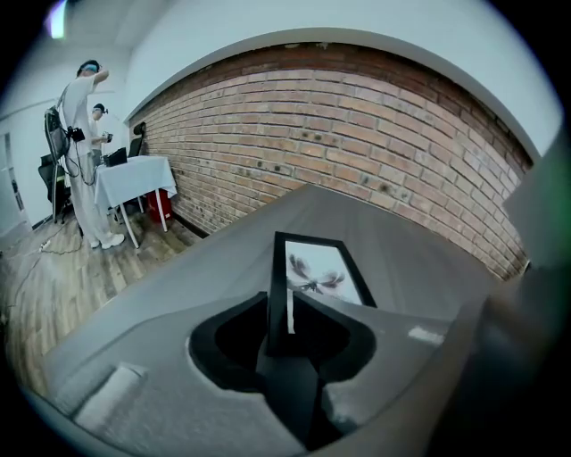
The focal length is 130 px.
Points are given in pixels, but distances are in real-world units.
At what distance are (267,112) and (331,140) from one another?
1.159 ft

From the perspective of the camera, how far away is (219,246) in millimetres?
192

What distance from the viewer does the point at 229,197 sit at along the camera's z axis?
87.8 cm

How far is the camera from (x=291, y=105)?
1.646 feet

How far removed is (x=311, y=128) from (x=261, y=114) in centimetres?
27.7

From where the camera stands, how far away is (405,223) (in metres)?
0.45

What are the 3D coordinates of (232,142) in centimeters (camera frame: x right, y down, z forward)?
(-31.5, -50.4, 69.7)

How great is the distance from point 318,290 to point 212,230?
3.934ft

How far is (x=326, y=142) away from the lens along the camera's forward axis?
20.55 inches

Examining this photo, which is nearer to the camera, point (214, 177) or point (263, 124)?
point (263, 124)

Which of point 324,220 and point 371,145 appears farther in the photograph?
point 371,145

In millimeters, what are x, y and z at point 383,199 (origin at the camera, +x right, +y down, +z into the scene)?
(434, -122, 518)

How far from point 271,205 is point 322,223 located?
0.14 metres

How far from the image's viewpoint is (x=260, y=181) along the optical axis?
73.2 cm

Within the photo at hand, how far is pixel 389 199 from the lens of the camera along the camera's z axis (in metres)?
0.51

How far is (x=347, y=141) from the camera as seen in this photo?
485 millimetres

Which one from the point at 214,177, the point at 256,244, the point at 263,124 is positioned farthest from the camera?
the point at 214,177

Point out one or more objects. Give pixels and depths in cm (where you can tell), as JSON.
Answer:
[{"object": "brick wall", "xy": [357, 126], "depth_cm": 44.2}, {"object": "white-covered table", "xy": [129, 183]}]
